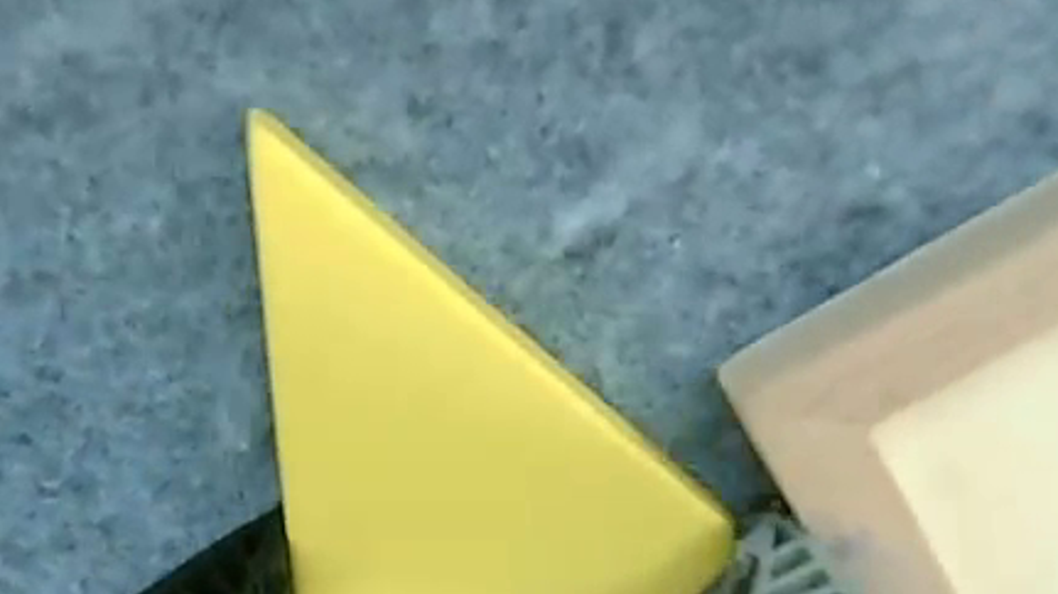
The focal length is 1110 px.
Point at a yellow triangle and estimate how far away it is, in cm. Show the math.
Pixel: (492, 536)
Endpoints: (286, 508), (674, 468)
Apparent size = sqrt((674 - 286)**2 + (508 - 468)**2) = 390 px
True size ~ 4.0 cm
Depth = focal length * true size / apparent size = 1110 * 4.0 / 390 = 11.4 cm
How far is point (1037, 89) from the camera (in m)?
0.10
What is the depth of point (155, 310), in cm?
11.1
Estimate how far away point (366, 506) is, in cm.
11.5
